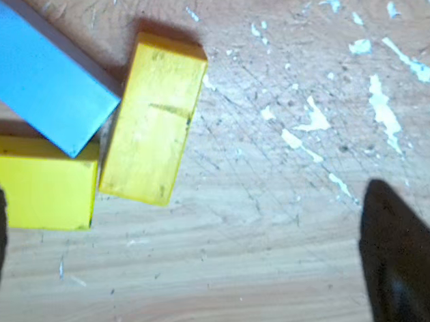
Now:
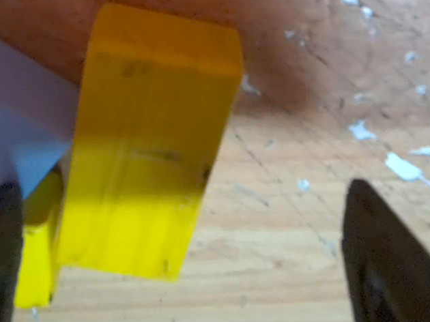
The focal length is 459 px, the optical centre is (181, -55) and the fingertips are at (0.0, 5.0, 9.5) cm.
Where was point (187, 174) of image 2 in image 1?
[178, 121]
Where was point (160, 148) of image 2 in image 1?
[166, 104]
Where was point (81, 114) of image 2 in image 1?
[128, 84]
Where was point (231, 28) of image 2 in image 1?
[201, 47]
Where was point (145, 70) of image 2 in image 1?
[162, 56]
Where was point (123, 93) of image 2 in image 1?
[151, 69]
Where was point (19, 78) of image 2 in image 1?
[94, 70]
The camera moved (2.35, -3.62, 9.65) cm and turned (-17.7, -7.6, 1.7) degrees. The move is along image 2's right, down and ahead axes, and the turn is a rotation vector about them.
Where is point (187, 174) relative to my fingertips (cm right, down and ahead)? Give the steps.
Same point in image 1: (178, 121)
Lens distortion: small
Corrected for the turn = (178, 121) rotated by (17.7, 7.6, -1.7) degrees = (241, -29)
Disparity in y = -29 - 174 = -203 px
Pixels from centre = -29 - (-55) = 26 px
Depth = (focal length * move down - pixels from centre * move ahead) / disparity = (459 * (-3.62) - 26 * 9.65) / (-203) = (-1661.58 - 250.9) / (-203) = -1912.48 / (-203) = 9.4 cm
Right of the camera ~ 0.1 cm
Down from the camera ~ 4.4 cm
From the fingertips = (right, down, depth) - fingertips = (0.1, 4.4, 9.4) - (0.0, 5.0, 9.5) = (0.1, -0.6, -0.1) cm
Between the fingers? yes
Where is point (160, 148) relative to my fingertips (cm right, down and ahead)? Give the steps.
Same point in image 1: (166, 104)
Lens distortion: small
Corrected for the turn = (166, 104) rotated by (17.7, 7.6, -1.7) degrees = (229, -44)
Disparity in y = -44 - 148 = -192 px
Pixels from centre = -44 - (-55) = 11 px
Depth = (focal length * move down - pixels from centre * move ahead) / disparity = (459 * (-3.62) - 11 * 9.65) / (-192) = (-1661.58 - 106.15) / (-192) = -1767.73 / (-192) = 9.2 cm
Right of the camera ~ -0.4 cm
Down from the camera ~ 3.8 cm
From the fingertips = (right, down, depth) - fingertips = (-0.4, 3.8, 9.2) - (0.0, 5.0, 9.5) = (-0.4, -1.2, -0.3) cm
Between the fingers? maybe
